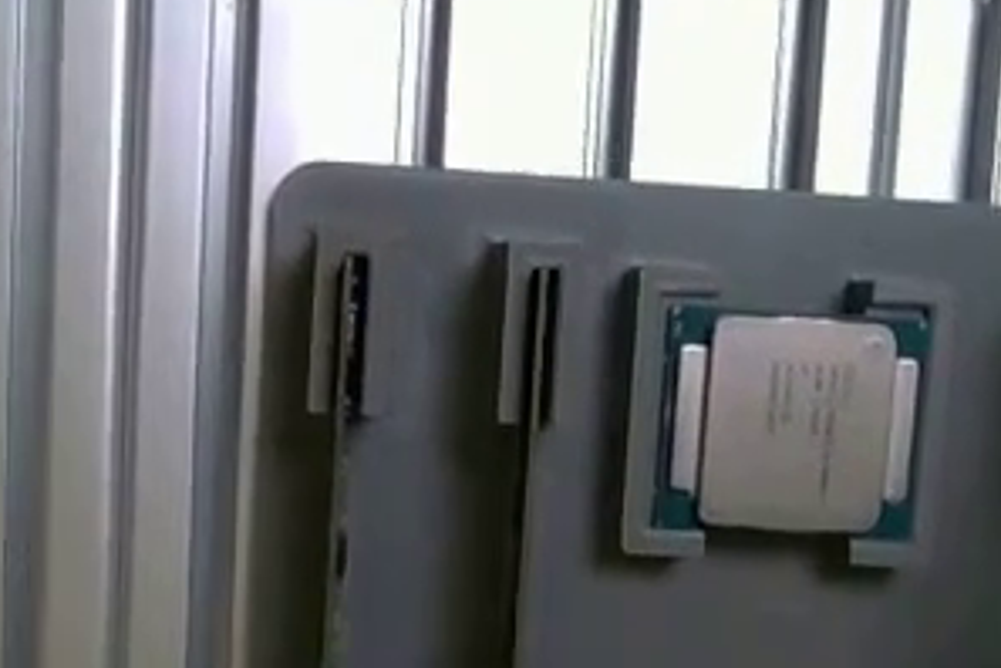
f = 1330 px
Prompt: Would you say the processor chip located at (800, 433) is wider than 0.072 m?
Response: no

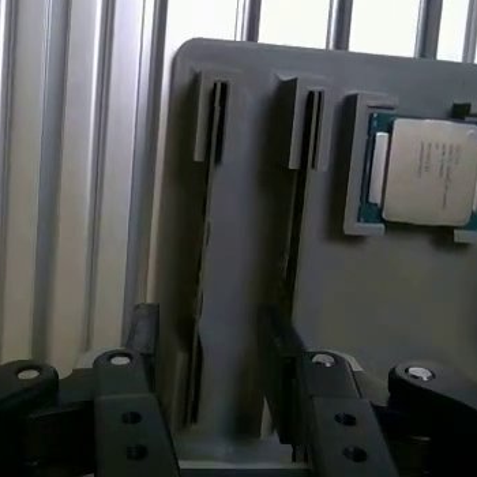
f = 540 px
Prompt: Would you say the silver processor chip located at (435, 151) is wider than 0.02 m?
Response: yes

